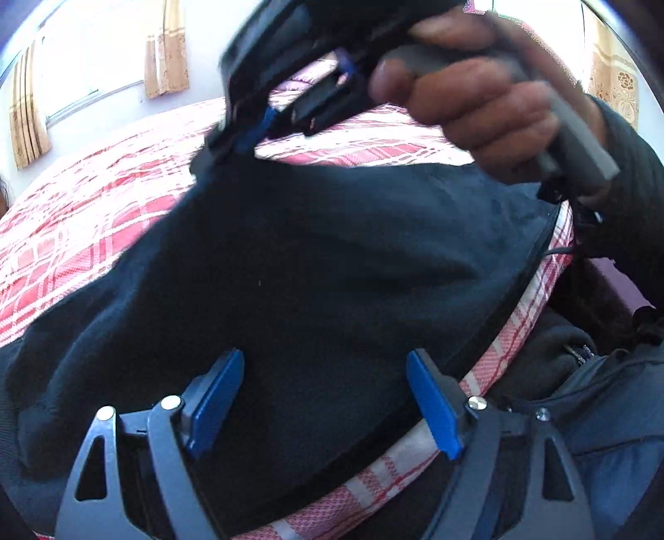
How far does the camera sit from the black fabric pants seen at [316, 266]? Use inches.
5.8 in
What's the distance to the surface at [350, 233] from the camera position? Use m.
0.158 m
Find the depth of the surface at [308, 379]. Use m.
0.110 m
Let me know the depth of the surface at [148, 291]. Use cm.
10.9 cm
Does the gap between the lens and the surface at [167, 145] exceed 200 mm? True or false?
true
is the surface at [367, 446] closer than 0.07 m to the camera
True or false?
false
